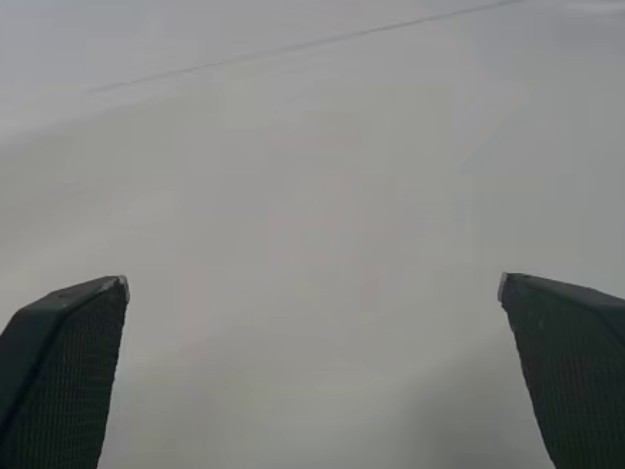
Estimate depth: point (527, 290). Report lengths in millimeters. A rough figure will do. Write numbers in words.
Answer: Ninety-eight millimetres
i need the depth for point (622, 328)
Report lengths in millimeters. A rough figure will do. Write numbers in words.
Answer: Seventy-four millimetres
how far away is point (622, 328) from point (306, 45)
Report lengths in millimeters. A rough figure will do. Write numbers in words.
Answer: Two hundred fifty-two millimetres
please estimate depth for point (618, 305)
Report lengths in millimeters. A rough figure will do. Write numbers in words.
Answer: Seventy-nine millimetres
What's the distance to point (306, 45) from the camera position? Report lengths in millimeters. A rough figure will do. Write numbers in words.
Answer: Two hundred ninety-seven millimetres
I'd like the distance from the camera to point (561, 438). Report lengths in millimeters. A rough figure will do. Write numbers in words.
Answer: Eighty-four millimetres
